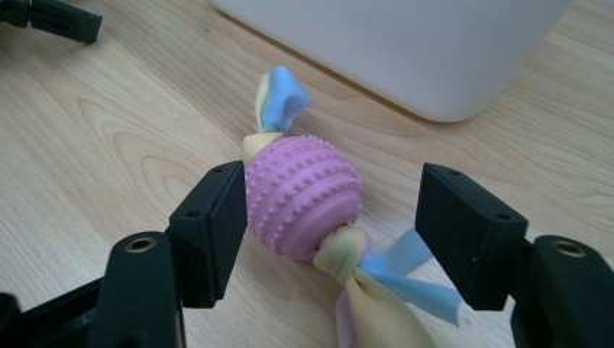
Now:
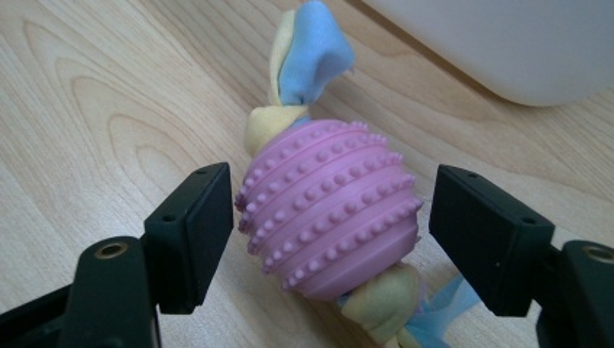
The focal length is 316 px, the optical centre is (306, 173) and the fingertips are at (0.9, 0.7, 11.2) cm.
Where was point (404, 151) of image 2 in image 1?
[359, 163]
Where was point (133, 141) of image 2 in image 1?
[160, 173]
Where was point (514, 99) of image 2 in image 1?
[435, 118]
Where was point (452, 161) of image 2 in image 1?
[396, 167]
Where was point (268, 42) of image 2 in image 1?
[253, 96]
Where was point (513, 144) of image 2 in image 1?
[439, 151]
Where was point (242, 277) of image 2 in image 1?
[244, 260]
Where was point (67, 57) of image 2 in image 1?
[110, 120]
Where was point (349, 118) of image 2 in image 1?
[312, 135]
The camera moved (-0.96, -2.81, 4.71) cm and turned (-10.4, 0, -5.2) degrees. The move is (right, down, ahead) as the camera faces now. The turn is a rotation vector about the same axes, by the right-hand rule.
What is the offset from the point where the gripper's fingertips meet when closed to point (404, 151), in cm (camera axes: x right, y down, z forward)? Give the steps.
Match in image 1: (359, 163)
Lens distortion: small
Corrected for the turn = (359, 163) rotated by (10.4, 0, 5.2) degrees = (363, 110)
Parallax in x = 363 − 404 = -41 px
Pixels from centre = 363 − 306 = 57 px
Depth = (focal length × move right − pixels from centre × move ahead) ÷ parallax = (316 × (-0.96) − 57 × 4.71) ÷ (-41) = (-303.36 − 268.47) ÷ (-41) = -571.83 ÷ (-41) = 13.9 cm
Right of the camera = (x − centre x) × depth ÷ focal length = (404 − 306) × 13.9 ÷ 316 = 4.3 cm
Down from the camera = (y − centre y) × depth ÷ focal length = (151 − 173) × 13.9 ÷ 316 = -1.0 cm
Offset = (right, down, depth) − fingertips = (4.3, -1.0, 13.9) − (0.9, 0.7, 11.2) = (3.4, -1.7, 2.7) cm
Between the fingers? no
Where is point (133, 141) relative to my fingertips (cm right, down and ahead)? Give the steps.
Match in image 1: (160, 173)
Lens distortion: small
Corrected for the turn = (160, 173) rotated by (10.4, 0, 5.2) degrees = (160, 101)
Parallax in y = 101 − 141 = -40 px
Pixels from centre = 101 − 173 = -72 px
Depth = (focal length × move down − pixels from centre × move ahead) ÷ parallax = (316 × (-2.81) − (-72) × 4.71) ÷ (-40) = (-887.96 − (-339.12)) ÷ (-40) = -548.84 ÷ (-40) = 13.7 cm
Right of the camera = (x − centre x) × depth ÷ focal length = (133 − 306) × 13.7 ÷ 316 = -7.5 cm
Down from the camera = (y − centre y) × depth ÷ focal length = (141 − 173) × 13.7 ÷ 316 = -1.4 cm
Offset = (right, down, depth) − fingertips = (-7.5, -1.4, 13.7) − (0.9, 0.7, 11.2) = (-8.4, -2.1, 2.5) cm
Between the fingers? no
